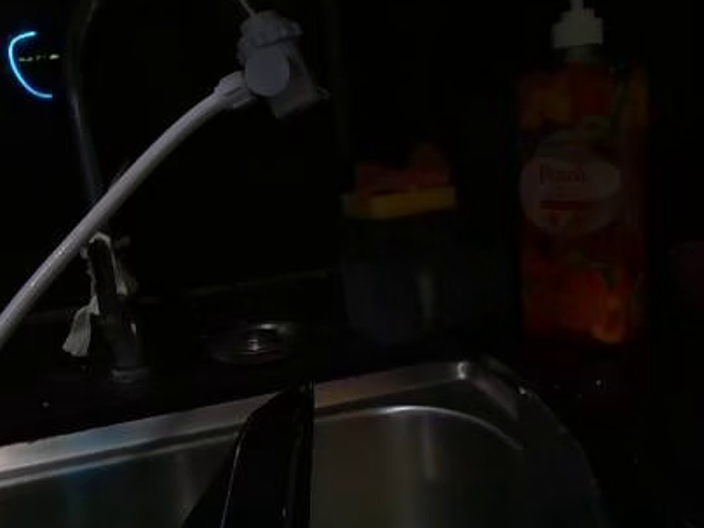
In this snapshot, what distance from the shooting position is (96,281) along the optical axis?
473 mm

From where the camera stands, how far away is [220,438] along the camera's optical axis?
474 millimetres

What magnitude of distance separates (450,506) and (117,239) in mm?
301

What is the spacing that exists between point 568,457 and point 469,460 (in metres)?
0.399

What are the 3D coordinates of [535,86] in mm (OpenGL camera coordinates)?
(125, 121, -480)

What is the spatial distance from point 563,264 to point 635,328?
0.227 feet

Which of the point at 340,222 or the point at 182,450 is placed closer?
the point at 182,450

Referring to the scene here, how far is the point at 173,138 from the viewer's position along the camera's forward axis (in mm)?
405

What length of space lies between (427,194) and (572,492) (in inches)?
18.10

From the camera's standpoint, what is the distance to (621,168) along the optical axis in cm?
45.6

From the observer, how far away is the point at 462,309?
21.67 inches

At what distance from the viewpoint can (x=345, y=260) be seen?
0.568m

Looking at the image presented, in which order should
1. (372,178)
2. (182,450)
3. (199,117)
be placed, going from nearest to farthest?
(199,117), (182,450), (372,178)

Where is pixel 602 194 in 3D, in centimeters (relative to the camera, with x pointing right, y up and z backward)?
(16.5, 4.6, -46.3)

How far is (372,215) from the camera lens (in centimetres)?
52.3

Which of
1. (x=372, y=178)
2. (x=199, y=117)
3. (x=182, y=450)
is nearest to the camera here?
(x=199, y=117)

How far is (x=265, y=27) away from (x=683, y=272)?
0.308 metres

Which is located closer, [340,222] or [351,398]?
[351,398]

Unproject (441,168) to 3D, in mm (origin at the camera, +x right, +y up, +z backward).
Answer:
(69, 74, -542)

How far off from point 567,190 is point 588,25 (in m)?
0.110

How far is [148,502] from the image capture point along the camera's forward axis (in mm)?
463

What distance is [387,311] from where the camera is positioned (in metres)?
0.544
